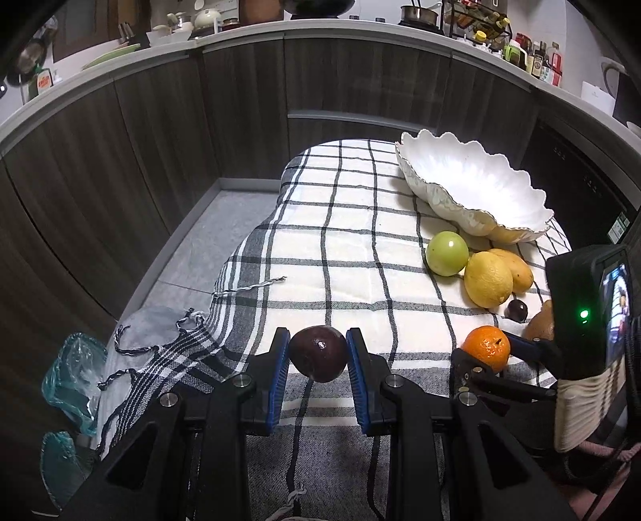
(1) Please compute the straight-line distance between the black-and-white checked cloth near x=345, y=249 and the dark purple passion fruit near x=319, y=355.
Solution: around 186 millimetres
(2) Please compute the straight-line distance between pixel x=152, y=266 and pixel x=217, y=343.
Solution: around 799 millimetres
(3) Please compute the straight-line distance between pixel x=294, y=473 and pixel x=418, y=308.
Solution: around 183 millimetres
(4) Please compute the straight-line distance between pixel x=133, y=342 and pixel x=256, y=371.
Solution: around 135 millimetres
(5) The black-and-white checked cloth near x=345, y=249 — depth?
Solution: around 274 millimetres
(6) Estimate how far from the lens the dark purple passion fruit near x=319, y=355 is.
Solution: around 101 millimetres
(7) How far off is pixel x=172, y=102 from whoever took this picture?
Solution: around 624 millimetres
